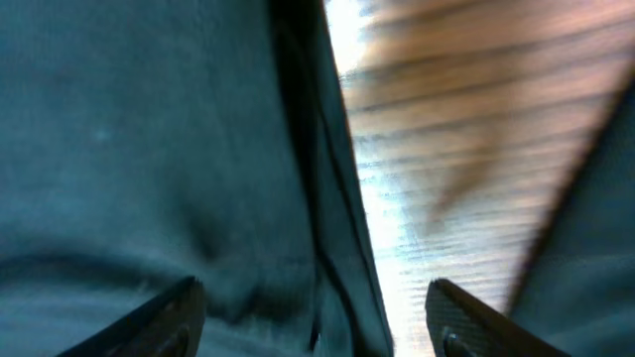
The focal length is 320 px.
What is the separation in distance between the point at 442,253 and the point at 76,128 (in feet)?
0.424

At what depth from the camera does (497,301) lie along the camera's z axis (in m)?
0.117

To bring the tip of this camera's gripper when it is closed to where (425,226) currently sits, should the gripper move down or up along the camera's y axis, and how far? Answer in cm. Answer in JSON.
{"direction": "up", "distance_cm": 1.9}

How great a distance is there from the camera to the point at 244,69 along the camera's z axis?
8.8 centimetres

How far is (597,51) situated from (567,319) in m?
0.089

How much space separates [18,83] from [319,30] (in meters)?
0.096

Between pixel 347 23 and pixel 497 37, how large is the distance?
35mm

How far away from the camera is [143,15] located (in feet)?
0.275

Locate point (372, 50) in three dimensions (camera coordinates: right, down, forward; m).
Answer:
(0.014, -0.032, 0.080)

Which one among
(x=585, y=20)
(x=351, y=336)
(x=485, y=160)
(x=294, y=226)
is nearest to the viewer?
(x=585, y=20)

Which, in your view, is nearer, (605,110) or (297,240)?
(605,110)

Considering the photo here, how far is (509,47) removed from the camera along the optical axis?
0.075 meters

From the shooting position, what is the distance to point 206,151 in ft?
0.338

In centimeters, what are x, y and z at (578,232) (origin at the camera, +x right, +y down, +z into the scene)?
(7.8, 1.6, 9.3)

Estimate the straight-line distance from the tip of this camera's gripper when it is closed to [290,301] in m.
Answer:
0.045

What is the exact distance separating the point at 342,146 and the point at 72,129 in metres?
0.089

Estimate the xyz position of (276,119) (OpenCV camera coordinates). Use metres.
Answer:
(-0.011, -0.017, 0.094)

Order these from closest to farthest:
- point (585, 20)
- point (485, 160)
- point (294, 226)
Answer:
point (585, 20)
point (485, 160)
point (294, 226)

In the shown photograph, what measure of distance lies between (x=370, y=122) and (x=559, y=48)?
4.6 centimetres

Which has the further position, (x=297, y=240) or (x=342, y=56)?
(x=297, y=240)

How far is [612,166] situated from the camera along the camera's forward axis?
8.2cm

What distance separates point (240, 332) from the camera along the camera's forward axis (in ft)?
0.490

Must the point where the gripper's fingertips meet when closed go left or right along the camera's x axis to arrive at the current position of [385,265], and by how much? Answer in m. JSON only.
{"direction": "right", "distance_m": 0.026}

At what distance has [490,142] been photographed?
87 millimetres

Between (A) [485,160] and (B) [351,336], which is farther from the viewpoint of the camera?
(B) [351,336]

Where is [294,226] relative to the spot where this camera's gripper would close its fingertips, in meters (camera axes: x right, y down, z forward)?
(-0.007, -0.017, 0.019)

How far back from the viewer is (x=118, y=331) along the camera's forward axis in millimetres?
61
